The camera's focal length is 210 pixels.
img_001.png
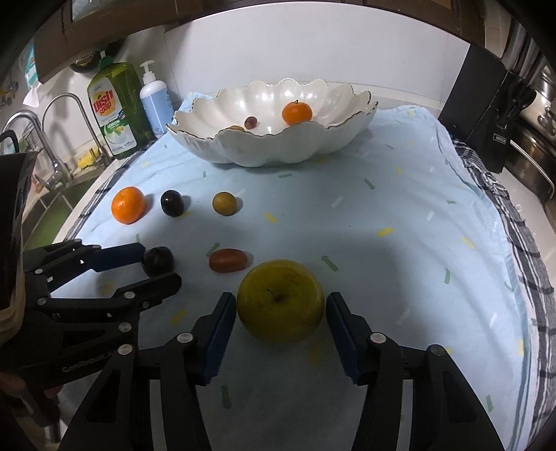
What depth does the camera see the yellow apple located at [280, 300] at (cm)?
10.0 cm

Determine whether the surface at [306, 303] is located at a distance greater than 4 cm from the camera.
yes

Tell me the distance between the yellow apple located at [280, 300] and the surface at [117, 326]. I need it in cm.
8.5 cm

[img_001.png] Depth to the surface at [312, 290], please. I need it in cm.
10.3 cm

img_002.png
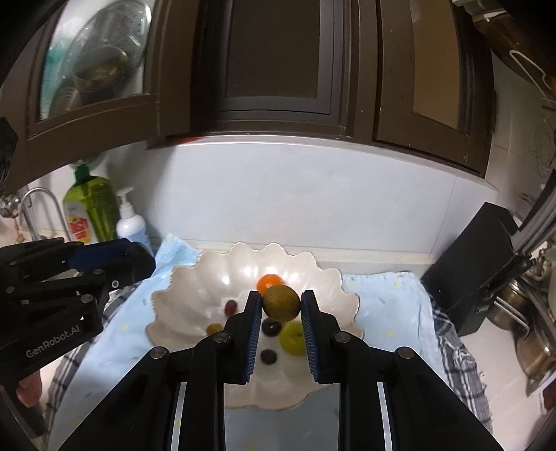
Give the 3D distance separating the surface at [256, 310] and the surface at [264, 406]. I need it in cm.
13.3 cm

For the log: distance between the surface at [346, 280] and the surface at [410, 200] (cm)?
19.7 cm

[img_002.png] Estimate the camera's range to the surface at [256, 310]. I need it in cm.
10.2 cm

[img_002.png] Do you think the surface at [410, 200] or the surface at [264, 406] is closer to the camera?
the surface at [264, 406]

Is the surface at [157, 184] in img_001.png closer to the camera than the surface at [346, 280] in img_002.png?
yes

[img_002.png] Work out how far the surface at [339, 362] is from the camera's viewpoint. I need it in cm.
6.8 cm

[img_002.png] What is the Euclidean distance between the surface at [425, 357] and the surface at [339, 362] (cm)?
30.4 cm

